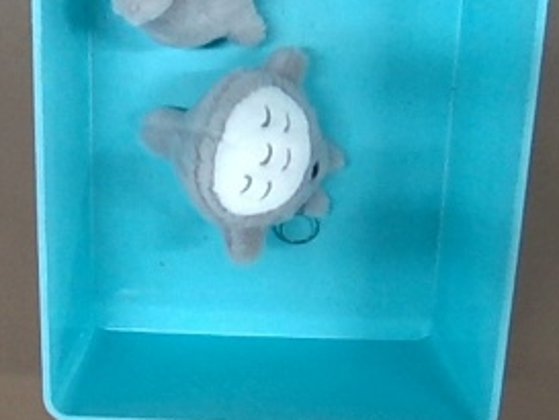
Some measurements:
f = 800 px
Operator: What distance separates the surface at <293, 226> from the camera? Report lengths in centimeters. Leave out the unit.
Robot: 50.5
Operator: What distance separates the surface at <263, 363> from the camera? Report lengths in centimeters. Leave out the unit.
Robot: 49.1
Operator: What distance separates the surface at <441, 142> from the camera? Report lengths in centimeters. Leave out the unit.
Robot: 49.7
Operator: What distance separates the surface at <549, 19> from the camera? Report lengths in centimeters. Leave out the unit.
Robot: 47.9
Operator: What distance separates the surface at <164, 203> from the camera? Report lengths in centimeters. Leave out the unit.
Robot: 49.4
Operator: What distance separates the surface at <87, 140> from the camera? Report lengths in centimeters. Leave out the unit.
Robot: 47.3
